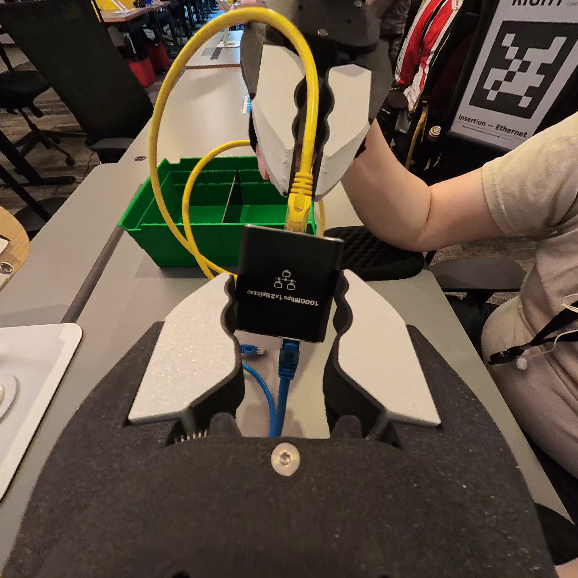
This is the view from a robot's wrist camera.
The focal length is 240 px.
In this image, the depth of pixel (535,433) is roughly 36 cm.
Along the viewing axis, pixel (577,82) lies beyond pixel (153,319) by 11 cm.
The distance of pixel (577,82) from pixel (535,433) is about 67 cm.
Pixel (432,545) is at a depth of 4 cm.
